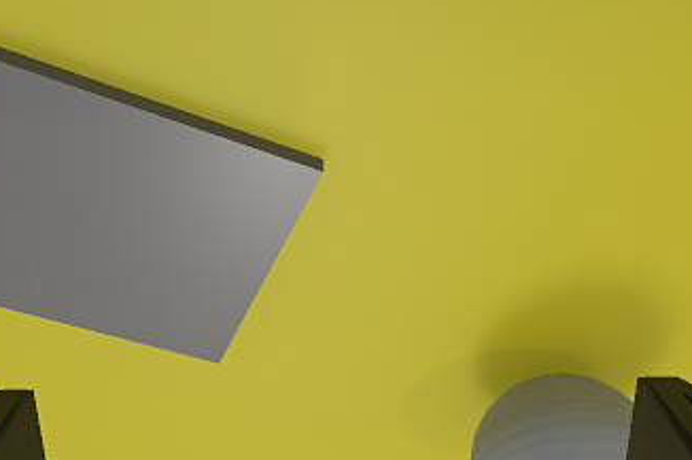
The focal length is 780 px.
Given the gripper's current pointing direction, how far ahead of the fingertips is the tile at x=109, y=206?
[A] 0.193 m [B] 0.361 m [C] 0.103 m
[C] 0.103 m
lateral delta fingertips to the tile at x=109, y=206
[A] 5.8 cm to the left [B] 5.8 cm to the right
[A] 5.8 cm to the left
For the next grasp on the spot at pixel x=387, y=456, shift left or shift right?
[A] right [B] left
[A] right
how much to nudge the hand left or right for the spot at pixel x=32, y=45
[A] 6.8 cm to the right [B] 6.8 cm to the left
[B] 6.8 cm to the left
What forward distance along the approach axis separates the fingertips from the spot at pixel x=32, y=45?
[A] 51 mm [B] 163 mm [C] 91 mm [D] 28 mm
[C] 91 mm
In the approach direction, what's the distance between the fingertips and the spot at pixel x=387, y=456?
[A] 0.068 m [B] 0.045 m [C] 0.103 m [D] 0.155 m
[D] 0.155 m
